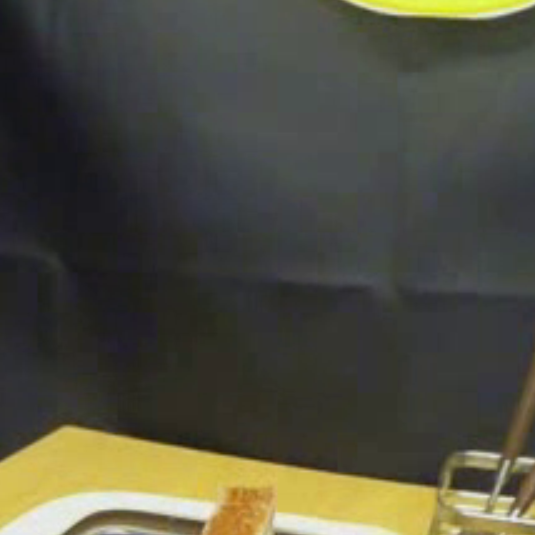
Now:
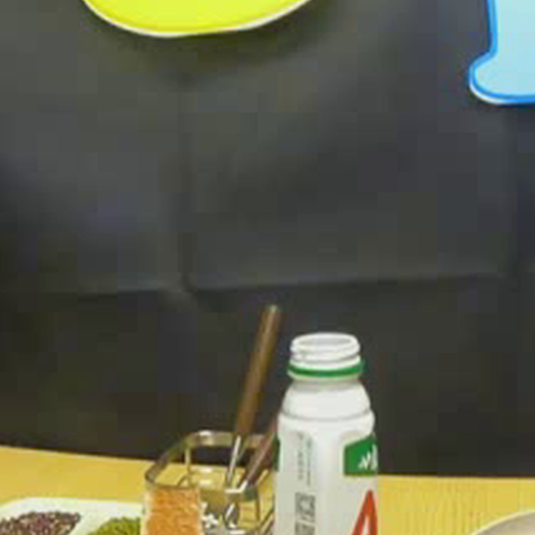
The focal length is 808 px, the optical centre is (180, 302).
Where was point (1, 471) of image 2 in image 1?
[156, 471]
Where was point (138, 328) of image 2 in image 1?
[329, 329]
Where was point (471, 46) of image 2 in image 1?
out of view
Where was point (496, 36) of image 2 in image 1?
out of view
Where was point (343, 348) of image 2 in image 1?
out of view
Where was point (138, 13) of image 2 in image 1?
out of view
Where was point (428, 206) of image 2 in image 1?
out of view
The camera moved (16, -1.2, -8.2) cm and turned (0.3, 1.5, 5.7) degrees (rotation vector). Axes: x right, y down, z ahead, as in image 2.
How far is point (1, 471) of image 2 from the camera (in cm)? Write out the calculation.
Match in image 1: (156, 471)
Lens distortion: too large to triangulate
Depth by eye ~ 77.3 cm
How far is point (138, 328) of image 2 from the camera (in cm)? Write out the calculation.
Match in image 1: (329, 329)
Lens distortion: small
Corrected for the turn = (329, 329) rotated by (-0.3, -1.5, -5.7) degrees = (309, 319)
Shift in x = 309 - 138 = 171 px
Pixels from centre = 309 - 180 = 129 px
Depth = (focal length * move right - pixels from centre * move ahead) / shift = (808 * 16 - 129 * (-8.2)) / 171 = (12928 - (-1057.8)) / 171 = 13985.8 / 171 = 81.8 cm
